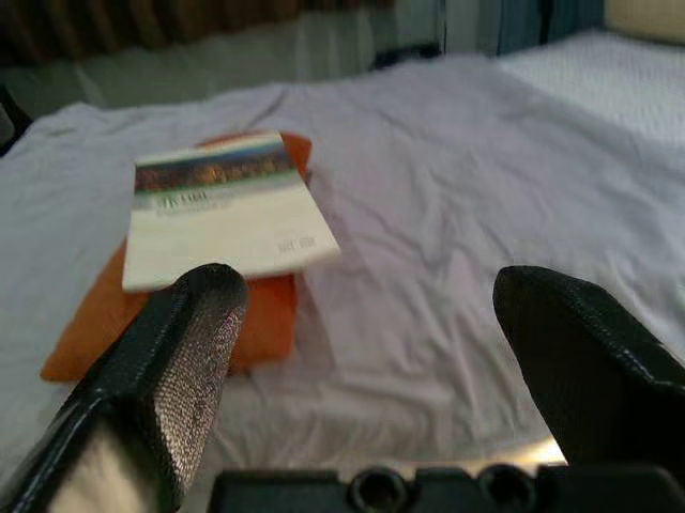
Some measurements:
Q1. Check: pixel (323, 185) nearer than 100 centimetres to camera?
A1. yes

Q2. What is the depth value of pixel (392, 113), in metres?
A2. 0.986

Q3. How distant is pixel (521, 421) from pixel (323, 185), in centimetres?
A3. 47.3

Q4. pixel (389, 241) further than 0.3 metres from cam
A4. yes

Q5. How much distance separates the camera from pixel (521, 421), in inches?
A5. 18.8

